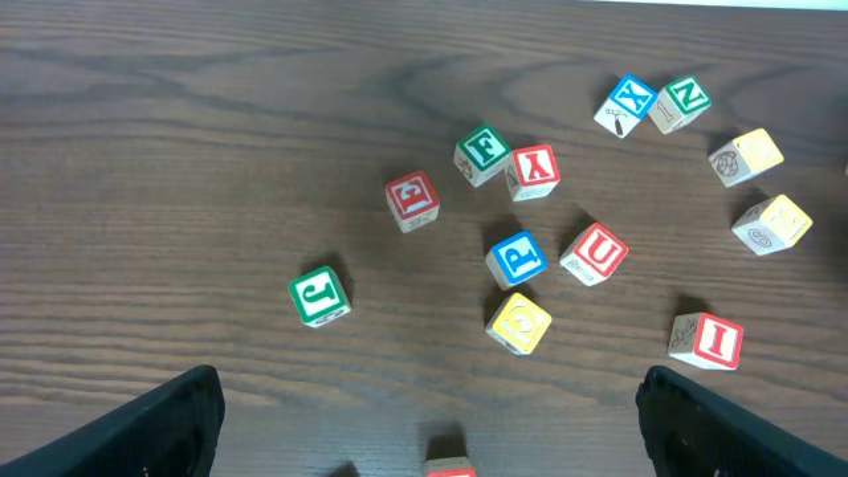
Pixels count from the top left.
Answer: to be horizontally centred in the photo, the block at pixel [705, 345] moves left.
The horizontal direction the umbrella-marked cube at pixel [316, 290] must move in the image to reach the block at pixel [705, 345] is right.
